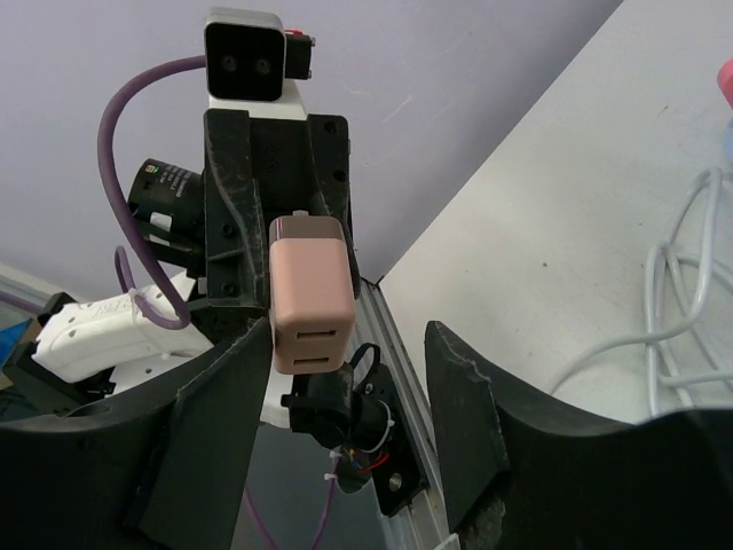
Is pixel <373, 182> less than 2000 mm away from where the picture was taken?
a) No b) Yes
b)
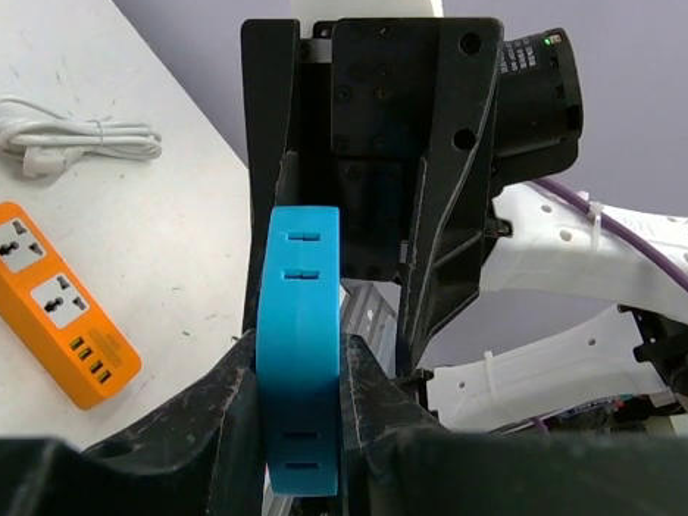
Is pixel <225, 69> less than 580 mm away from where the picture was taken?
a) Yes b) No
b)
